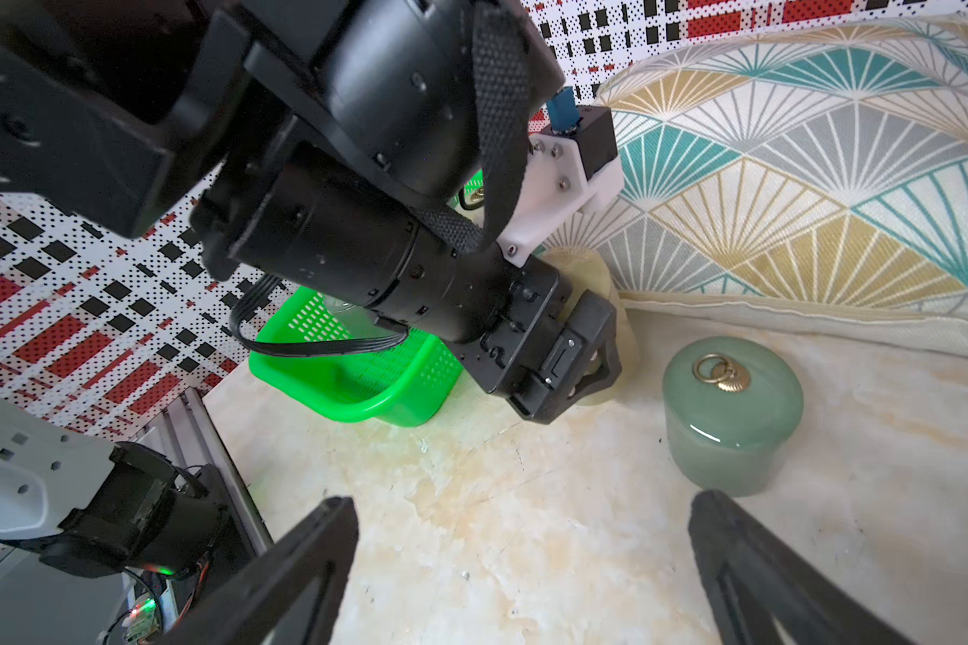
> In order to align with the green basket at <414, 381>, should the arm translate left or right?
Left.
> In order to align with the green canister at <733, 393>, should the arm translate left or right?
Right.
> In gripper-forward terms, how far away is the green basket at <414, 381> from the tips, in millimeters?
204 mm.
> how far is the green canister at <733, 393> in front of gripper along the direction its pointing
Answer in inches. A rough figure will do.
5 in.
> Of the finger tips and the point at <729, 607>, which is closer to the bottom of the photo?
The point at <729, 607>.
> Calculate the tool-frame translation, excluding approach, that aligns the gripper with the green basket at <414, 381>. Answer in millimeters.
Left by 95 mm; down by 106 mm.
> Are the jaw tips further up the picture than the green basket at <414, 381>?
No.
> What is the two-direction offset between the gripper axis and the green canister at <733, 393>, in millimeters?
Right by 134 mm; down by 53 mm.
